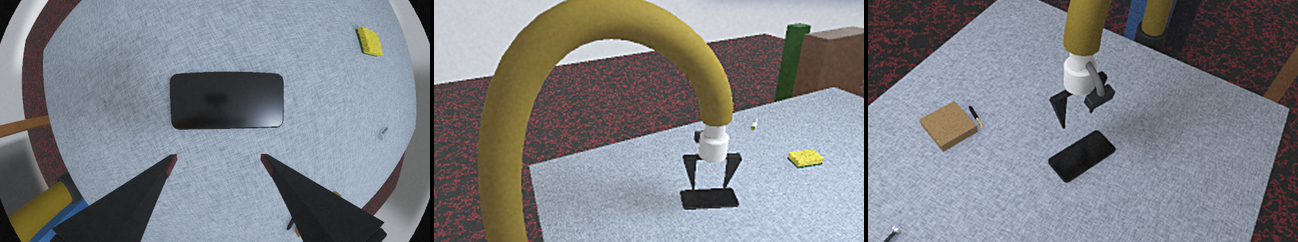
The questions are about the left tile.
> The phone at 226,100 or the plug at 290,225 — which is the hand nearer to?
phone
